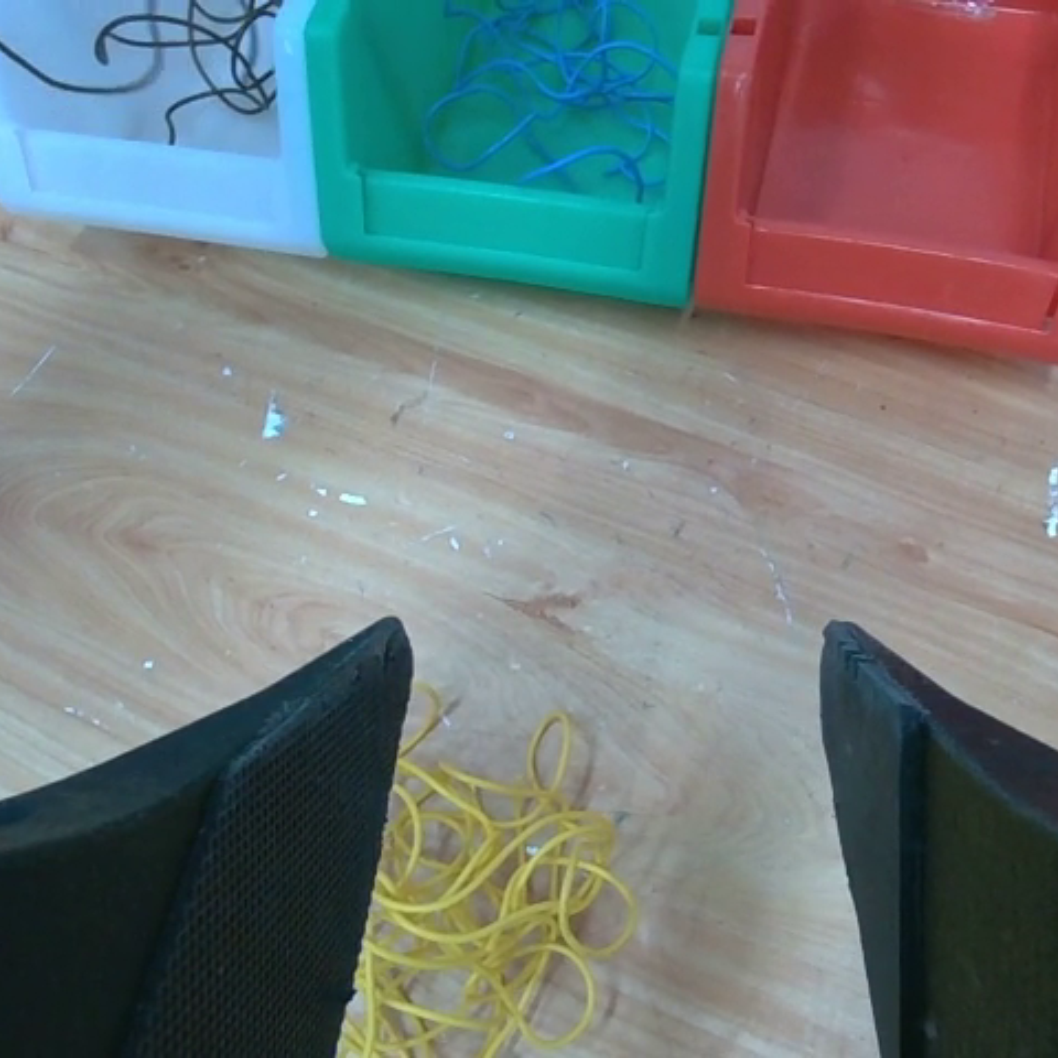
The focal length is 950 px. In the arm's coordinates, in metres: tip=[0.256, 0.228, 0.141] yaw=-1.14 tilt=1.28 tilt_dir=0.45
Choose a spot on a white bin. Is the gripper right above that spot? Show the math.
White bin: pixel (82, 159)
Spot straight below the gripper: (661, 776)
Gap right in the image: about -0.187 m
Gap up in the image: about 0.191 m
Image right, in the arm's axes = (cos(yaw), sin(yaw)) = (cos(-1.14), sin(-1.14)) = (0.418, -0.909)
Image up, in the arm's axes = (-sin(yaw), cos(yaw)) = (0.909, 0.418)
Move = gap right * image right + gap up * image up = -0.187 * (0.418, -0.909) + 0.191 * (0.909, 0.418) = (0.095, 0.250) m
New position = tip + move = (0.256, 0.228) + (0.095, 0.250) = (0.351, 0.478) m
Distance to move = sqrt(0.095^2 + 0.250^2) = 0.267 m
Lined up (within 0.02 m)? 0.267 >= 0.02, so no
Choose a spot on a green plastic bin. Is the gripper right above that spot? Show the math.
Green plastic bin: pixel (589, 241)
Spot straight below the gripper: (661, 776)
Gap right in the image: about -0.020 m
Gap up in the image: about 0.152 m
Image right, in the arm's axes = (cos(yaw), sin(yaw)) = (cos(-1.14), sin(-1.14)) = (0.418, -0.909)
Image up, in the arm's axes = (-sin(yaw), cos(yaw)) = (0.909, 0.418)
Move = gap right * image right + gap up * image up = -0.020 * (0.418, -0.909) + 0.152 * (0.909, 0.418) = (0.130, 0.082) m
New position = tip + move = (0.256, 0.228) + (0.130, 0.082) = (0.386, 0.310) m
Distance to move = sqrt(0.130^2 + 0.082^2) = 0.154 m
Lined up (within 0.02 m)? 0.154 >= 0.02, so no
